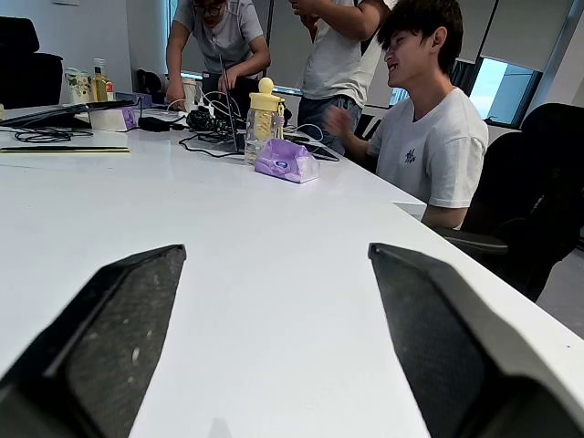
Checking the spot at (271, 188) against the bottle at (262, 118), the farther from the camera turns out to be the bottle at (262, 118).
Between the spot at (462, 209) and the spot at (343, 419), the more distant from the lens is the spot at (462, 209).
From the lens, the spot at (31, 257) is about 23.5 cm away.
